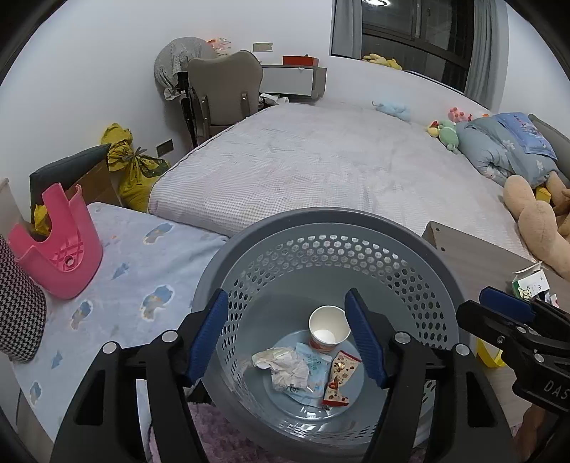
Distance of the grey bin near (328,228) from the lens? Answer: From the lens, the grey bin near (328,228) is about 27.1 centimetres away.
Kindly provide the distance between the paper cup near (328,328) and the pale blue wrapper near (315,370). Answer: From the paper cup near (328,328) to the pale blue wrapper near (315,370) it is 7.6 centimetres.
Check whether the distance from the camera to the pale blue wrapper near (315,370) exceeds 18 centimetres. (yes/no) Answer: yes
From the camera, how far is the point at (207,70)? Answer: The point at (207,70) lies at roughly 86.8 centimetres from the camera.
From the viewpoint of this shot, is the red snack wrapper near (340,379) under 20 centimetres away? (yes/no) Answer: no
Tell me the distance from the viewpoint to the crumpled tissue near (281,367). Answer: Measured from the camera, the crumpled tissue near (281,367) is 29.3 centimetres away.
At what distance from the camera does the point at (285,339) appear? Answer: The point at (285,339) is at a depth of 35.0 centimetres.
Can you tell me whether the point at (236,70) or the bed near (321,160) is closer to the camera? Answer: For the point at (236,70) versus the bed near (321,160), closer to the camera is the bed near (321,160).
